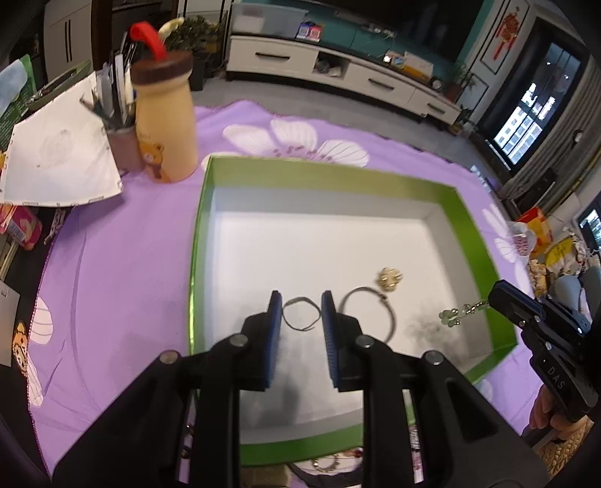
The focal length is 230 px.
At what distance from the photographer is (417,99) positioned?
149.7 cm

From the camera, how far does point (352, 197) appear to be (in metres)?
0.231

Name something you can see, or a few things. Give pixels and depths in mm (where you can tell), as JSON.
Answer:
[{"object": "gold charm", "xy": [391, 280], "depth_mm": 213}, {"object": "green box", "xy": [197, 263], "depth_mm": 124}, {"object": "larger silver bangle", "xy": [376, 312]}, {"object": "cream bottle", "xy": [167, 124], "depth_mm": 175}, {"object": "thin wire ring", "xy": [301, 319]}, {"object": "beaded chain", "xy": [458, 314]}]

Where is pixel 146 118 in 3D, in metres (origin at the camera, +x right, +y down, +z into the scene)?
(-0.147, -0.115, 0.161)

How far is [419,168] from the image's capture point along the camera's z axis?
376mm

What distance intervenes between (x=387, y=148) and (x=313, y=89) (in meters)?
1.476

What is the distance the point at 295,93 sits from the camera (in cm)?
140.0

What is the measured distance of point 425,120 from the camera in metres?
1.869

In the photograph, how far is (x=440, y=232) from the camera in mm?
264

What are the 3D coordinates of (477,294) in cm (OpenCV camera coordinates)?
(20.1, 6.3, 20.0)

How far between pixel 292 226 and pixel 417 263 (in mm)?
154

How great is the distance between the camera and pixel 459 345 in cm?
20.0

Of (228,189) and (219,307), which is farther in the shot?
(228,189)

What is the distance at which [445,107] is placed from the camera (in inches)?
60.63

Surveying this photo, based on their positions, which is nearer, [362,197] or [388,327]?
[388,327]

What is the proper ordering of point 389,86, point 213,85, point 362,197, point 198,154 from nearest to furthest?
point 362,197, point 198,154, point 213,85, point 389,86

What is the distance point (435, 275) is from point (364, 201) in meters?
0.130

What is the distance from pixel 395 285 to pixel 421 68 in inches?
87.73
